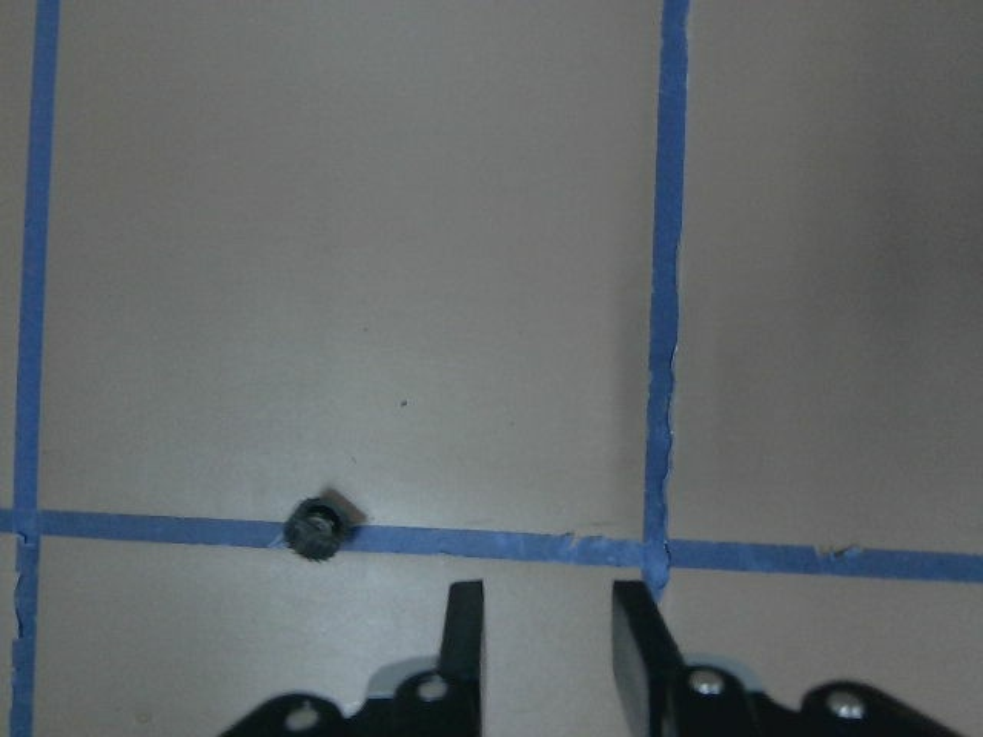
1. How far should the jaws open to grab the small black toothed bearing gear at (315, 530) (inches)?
0.8 in.
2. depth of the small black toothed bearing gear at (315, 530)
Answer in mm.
264 mm.
